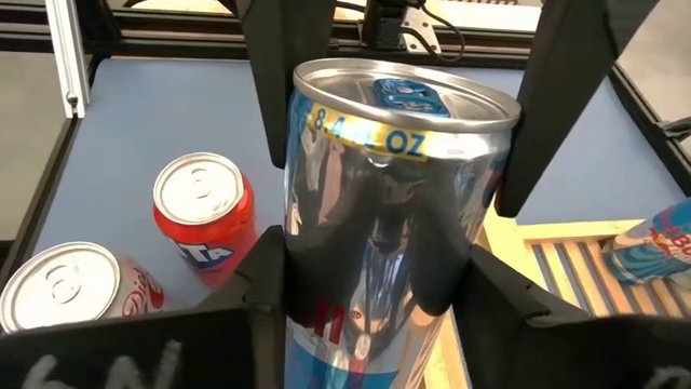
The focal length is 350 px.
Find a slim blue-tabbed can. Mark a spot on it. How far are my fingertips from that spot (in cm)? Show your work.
Where the fingertips would meet: at (385, 255), depth ≈ 10.9 cm
Slim blue-tabbed can: at (394, 205), depth ≈ 7.3 cm
Ahead = object depth − fingertip depth = 7.3 − 10.9 = -3.6 cm
Right of the fingertips ≈ -0.2 cm
Down from the fingertips ≈ -1.6 cm
Straight-line distance = √(ahead² + right² + down²) = √((-3.6)² + (-0.2)² + (-1.6)²) = 3.9 cm
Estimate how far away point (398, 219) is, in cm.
7.4
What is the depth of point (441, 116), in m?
0.068
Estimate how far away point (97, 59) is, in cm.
42.0
